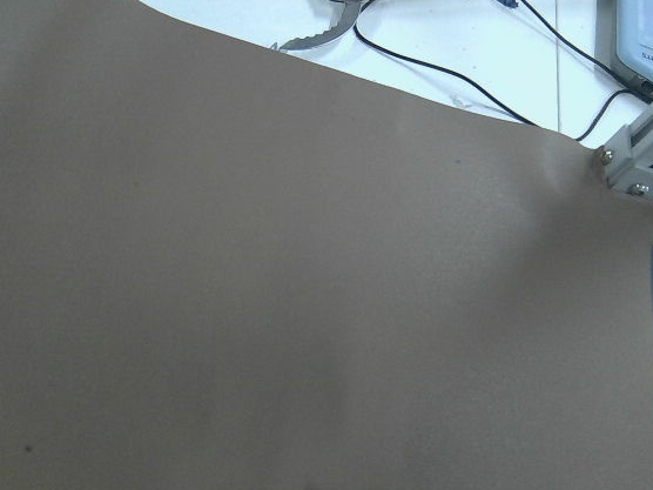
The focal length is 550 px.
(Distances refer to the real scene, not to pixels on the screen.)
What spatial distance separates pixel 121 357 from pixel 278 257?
8.1cm

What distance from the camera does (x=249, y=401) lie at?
0.742 ft

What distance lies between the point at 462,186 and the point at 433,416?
0.129m

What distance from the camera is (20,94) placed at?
10.81 inches

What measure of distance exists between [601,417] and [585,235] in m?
0.100

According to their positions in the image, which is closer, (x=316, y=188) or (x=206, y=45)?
(x=316, y=188)

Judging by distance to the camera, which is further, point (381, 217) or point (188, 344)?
point (381, 217)

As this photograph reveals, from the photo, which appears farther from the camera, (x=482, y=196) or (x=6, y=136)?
(x=482, y=196)

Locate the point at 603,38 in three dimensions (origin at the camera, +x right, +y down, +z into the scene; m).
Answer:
(0.298, -0.223, 0.582)

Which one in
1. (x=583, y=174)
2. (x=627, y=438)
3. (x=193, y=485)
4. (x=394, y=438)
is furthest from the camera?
(x=583, y=174)

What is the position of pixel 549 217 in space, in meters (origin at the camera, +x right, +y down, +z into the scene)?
(0.125, -0.015, 0.305)

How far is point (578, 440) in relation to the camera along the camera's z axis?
0.246 m

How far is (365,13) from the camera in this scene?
0.523m

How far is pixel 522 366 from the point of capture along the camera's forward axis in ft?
0.847

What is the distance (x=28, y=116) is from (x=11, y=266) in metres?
0.082

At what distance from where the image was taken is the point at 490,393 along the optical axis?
24.9cm

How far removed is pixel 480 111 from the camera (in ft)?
1.606

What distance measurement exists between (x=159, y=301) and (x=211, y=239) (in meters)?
0.038

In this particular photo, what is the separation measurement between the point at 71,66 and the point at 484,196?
0.770 ft

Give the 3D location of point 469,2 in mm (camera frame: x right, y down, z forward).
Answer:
(149, -252, 564)

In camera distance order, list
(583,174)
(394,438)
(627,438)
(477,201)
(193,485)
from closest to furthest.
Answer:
1. (193,485)
2. (394,438)
3. (627,438)
4. (477,201)
5. (583,174)

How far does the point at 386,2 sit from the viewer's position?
53.5 cm

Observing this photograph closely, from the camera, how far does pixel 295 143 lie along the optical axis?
11.62 inches
